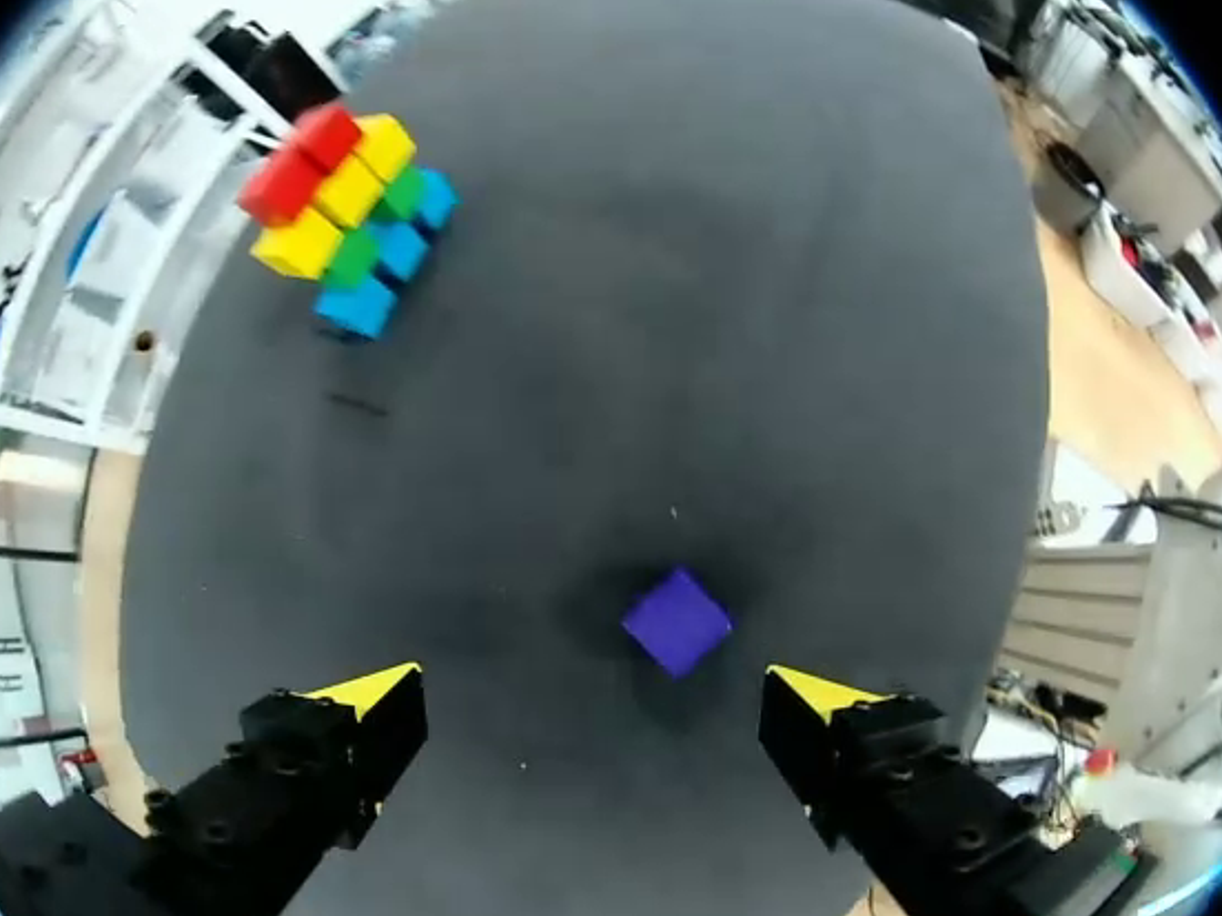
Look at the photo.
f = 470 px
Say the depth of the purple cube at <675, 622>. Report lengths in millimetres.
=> 163 mm.
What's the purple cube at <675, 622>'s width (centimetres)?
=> 3.1 cm.
